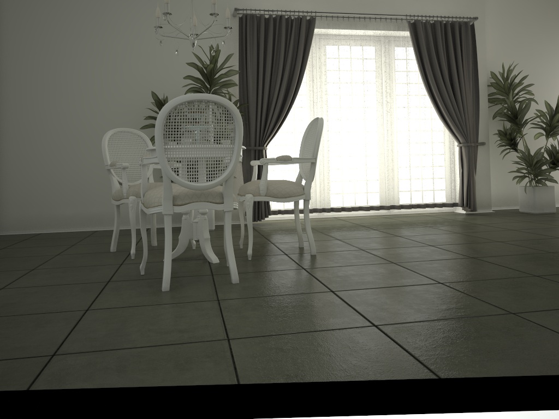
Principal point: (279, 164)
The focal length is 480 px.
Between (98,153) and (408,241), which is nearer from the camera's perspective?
(408,241)

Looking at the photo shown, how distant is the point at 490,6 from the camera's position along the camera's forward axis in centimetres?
713

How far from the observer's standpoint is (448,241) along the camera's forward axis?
4107 millimetres

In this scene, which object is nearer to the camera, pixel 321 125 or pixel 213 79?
pixel 321 125

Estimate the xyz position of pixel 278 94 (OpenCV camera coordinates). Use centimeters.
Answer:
(-2, -87, 602)

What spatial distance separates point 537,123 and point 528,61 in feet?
3.07

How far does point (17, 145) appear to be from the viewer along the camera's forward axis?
560 cm

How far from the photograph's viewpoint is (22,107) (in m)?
5.62

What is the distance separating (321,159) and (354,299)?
155 inches

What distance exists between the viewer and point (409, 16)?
6340 millimetres

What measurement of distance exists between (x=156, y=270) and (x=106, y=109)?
3219mm

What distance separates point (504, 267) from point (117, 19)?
5.02 meters

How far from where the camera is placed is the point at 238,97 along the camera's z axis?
610 centimetres

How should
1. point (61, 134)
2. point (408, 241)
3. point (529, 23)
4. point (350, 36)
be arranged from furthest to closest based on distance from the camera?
point (529, 23) > point (350, 36) > point (61, 134) > point (408, 241)

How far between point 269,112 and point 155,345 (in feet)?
14.4

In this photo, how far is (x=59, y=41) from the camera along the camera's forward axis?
5.72 m

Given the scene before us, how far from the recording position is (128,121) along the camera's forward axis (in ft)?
19.2

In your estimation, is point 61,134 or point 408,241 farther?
point 61,134

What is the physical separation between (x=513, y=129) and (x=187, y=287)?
546cm

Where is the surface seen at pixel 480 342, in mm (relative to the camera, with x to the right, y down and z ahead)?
(714, 634, 1711)

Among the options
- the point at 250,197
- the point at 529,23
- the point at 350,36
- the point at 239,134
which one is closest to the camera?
the point at 239,134

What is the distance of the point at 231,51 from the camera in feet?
20.0

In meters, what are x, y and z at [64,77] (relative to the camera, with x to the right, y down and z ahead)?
(-2.55, -1.03, 5.72)
